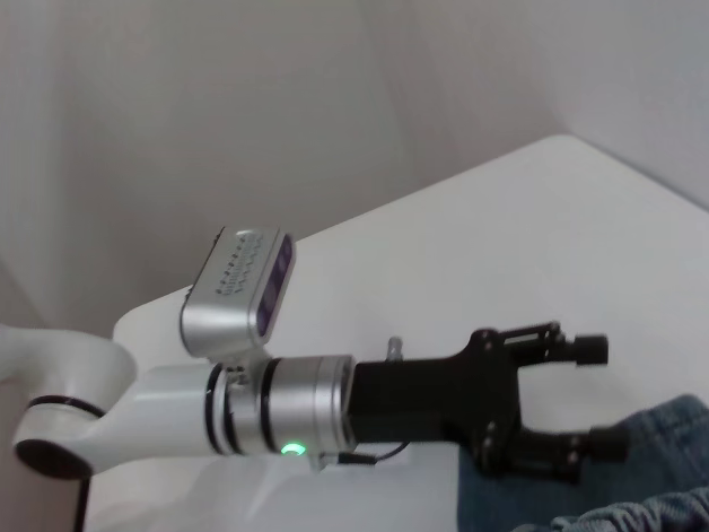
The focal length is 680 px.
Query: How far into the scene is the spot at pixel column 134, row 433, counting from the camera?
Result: 0.420 m.
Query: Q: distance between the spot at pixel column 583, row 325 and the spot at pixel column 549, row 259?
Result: 0.102 m.
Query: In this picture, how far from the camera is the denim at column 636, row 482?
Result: 0.417 m.
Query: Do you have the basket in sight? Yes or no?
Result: No.
